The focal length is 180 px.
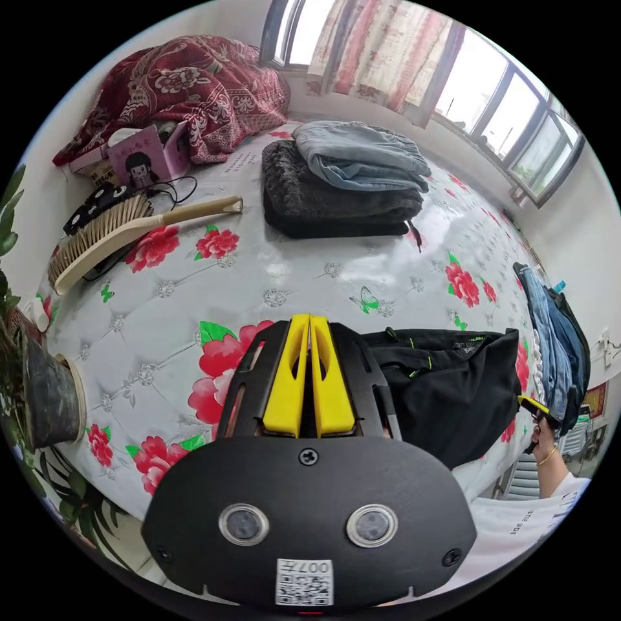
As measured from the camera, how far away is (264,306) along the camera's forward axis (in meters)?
0.27

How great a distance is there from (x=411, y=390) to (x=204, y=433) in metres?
0.29

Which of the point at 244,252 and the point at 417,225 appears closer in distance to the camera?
the point at 244,252

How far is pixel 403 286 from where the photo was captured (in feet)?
1.13

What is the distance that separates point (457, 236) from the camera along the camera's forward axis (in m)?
0.50

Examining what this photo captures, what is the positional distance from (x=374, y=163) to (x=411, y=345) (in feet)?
1.15

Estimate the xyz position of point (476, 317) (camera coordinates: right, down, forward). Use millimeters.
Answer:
(430, 8, 361)

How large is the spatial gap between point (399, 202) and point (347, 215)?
12.6 cm

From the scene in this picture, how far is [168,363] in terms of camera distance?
212mm

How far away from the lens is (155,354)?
212 mm

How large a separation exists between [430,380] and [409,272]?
23.8 cm

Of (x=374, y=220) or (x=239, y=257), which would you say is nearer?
(x=239, y=257)

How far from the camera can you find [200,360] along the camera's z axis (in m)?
0.22

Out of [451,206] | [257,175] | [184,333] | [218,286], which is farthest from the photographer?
[451,206]

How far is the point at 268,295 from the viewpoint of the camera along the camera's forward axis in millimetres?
279

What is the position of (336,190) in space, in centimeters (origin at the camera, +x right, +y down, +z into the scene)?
(4.3, -23.0, 29.0)

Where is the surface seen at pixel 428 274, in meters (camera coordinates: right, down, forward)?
(0.275, -0.095, 0.375)

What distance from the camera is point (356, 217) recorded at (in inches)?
13.29

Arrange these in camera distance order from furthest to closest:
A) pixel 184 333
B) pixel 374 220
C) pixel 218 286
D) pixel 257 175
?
pixel 257 175, pixel 374 220, pixel 218 286, pixel 184 333

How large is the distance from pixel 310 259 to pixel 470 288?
0.46m

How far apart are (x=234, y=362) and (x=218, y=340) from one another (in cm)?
4.0

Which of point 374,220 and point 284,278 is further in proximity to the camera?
point 374,220

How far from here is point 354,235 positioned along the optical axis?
14.46 inches
